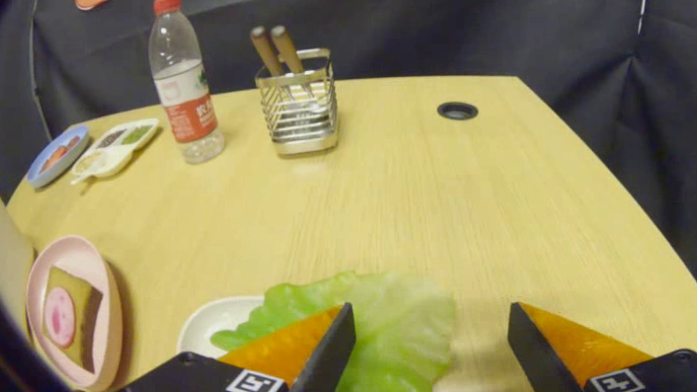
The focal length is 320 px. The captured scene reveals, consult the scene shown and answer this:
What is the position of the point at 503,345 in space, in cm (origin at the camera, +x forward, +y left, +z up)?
(15.7, -8.5, -10.8)

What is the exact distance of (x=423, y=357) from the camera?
15.4 centimetres

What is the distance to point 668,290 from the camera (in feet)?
0.450

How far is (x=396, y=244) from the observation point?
0.795 feet

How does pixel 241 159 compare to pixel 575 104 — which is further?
pixel 575 104

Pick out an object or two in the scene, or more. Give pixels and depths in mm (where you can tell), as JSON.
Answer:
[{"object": "water bottle", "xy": [185, 85]}, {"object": "pink plate", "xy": [115, 321]}, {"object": "small white tray", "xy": [216, 321], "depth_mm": 196}, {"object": "green lettuce leaf", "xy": [384, 361], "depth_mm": 153}, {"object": "wire holder", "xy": [300, 109]}, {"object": "round pink slice", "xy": [60, 317]}]

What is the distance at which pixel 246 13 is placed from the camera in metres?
0.561

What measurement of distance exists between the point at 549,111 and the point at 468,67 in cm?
29.0

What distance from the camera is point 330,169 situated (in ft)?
1.120

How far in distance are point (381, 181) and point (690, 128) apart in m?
0.628

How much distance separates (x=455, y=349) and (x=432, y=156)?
0.777 feet

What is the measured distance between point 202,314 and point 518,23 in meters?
0.768

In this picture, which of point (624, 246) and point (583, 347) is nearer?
point (583, 347)

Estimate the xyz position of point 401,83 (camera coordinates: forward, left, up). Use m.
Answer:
(0.530, -0.086, 0.230)

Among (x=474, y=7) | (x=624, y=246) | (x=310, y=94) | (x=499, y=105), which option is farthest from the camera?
(x=474, y=7)

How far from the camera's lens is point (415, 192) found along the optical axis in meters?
0.292

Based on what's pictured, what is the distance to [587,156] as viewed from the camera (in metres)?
0.296

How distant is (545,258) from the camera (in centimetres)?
20.2
